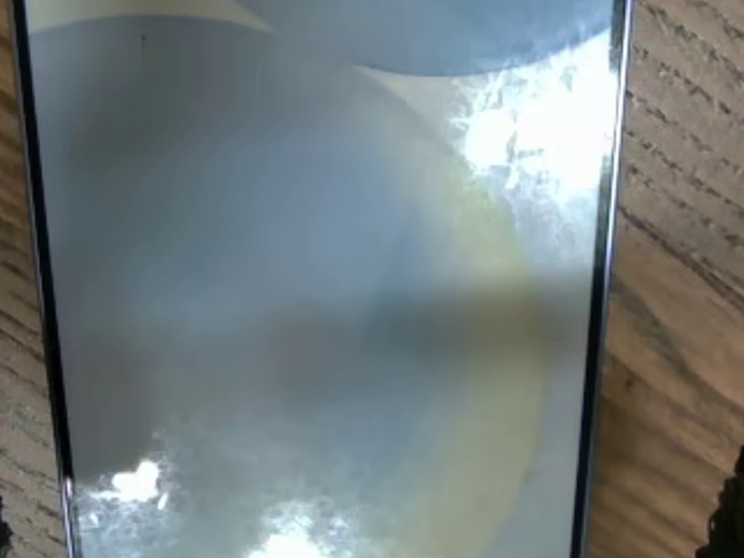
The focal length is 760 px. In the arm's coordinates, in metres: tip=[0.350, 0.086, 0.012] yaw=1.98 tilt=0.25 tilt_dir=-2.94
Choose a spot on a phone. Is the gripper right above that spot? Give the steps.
Phone: at (326, 49)
Where the gripper would land: (361, 464)
Error right in the picture ~ -0.004 m
Error up in the picture ~ 0.055 m
Picture right, in the arm's axes = (cos(yaw), sin(yaw)) = (cos(1.98), sin(1.98)) = (-0.398, 0.917)
Picture up, in the arm's axes = (-sin(yaw), cos(yaw)) = (-0.917, -0.398)
Move = error right * picture right + error up * picture up = -0.004 * (-0.398, 0.917) + 0.055 * (-0.917, -0.398) = (-0.049, -0.026) m
Goal = tip + move = (0.350, 0.086) + (-0.049, -0.026) = (0.301, 0.060) m
Length of the move = sqrt((-0.049)**2 + (-0.026)**2) = 0.055 m
Lined up (within 0.02 m)? 0.055 >= 0.02, so no
